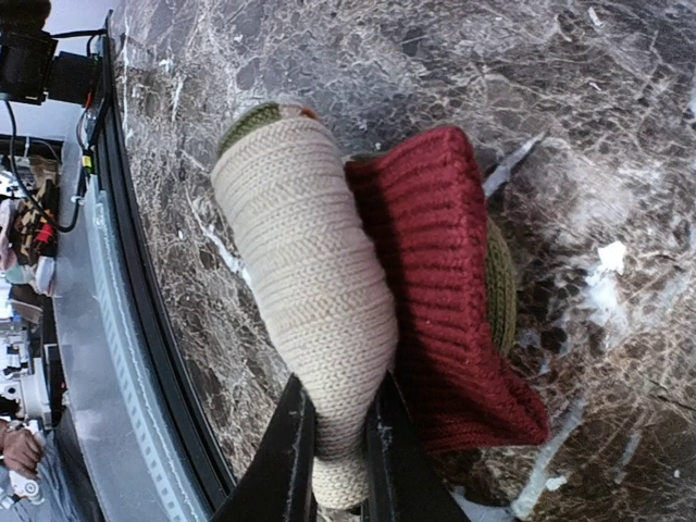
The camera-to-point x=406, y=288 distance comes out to 76 millimetres.
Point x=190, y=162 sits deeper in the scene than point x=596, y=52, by 117 millimetres.
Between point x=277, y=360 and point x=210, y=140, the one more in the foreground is point x=277, y=360.
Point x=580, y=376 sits 67 millimetres from the camera.
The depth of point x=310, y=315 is 68 millimetres.
